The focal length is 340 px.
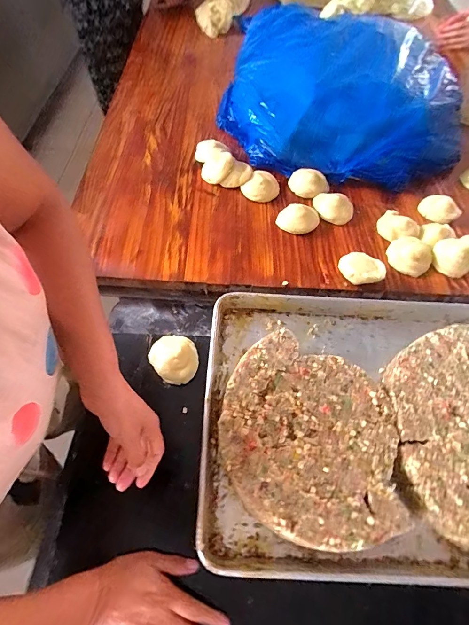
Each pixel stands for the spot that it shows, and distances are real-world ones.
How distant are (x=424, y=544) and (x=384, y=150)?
74.4 centimetres

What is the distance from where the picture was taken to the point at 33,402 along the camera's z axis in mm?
299

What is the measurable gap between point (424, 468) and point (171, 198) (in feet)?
2.202

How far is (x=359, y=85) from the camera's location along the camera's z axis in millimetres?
808

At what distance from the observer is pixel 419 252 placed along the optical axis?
652 millimetres

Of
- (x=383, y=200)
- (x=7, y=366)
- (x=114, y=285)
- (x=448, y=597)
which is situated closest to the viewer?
(x=7, y=366)

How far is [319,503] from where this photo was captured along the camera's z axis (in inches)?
17.03

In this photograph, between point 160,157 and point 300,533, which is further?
point 160,157

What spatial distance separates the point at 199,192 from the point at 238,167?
104 mm

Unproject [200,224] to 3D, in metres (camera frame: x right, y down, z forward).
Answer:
(-0.071, -0.182, 0.701)

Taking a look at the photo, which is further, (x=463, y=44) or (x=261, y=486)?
(x=463, y=44)

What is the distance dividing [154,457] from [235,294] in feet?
0.973

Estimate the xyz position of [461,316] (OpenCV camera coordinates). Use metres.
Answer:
(0.415, 0.008, 0.617)

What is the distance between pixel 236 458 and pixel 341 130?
2.293 ft

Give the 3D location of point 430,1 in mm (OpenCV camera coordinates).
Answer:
(797, -1266, 1372)

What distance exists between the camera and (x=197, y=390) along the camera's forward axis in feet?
2.065

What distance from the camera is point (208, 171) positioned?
773 millimetres

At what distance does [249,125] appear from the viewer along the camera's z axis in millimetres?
831

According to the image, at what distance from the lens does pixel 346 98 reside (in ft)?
2.654

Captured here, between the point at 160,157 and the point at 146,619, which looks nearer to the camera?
the point at 146,619

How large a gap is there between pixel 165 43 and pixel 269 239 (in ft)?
2.809

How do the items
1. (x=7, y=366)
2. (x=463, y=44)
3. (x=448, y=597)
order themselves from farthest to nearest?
(x=463, y=44) → (x=448, y=597) → (x=7, y=366)

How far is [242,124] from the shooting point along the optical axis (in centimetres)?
85.7
